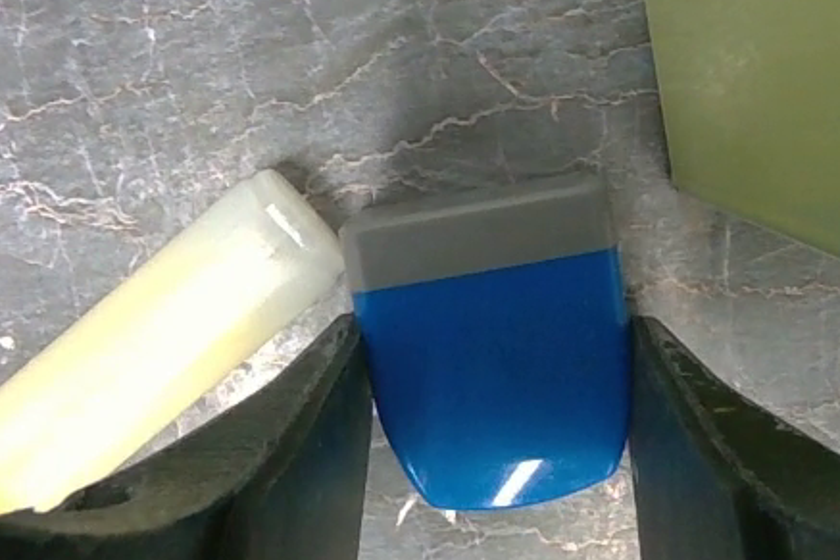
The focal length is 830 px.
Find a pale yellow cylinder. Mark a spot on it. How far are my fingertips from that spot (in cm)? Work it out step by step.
Where the fingertips would meet: at (501, 339), depth ≈ 14.9 cm
Pale yellow cylinder: at (129, 358), depth ≈ 13.8 cm
Ahead = object depth - fingertip depth = 13.8 - 14.9 = -1.1 cm
Right of the fingertips ≈ -6.2 cm
Down from the fingertips ≈ 0.2 cm
Straight-line distance = sqrt(ahead^2 + right^2 + down^2) = sqrt((-1.1)^2 + (-6.2)^2 + 0.2^2) = 6.3 cm
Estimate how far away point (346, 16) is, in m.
0.14
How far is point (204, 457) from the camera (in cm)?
8.7
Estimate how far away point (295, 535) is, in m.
0.09
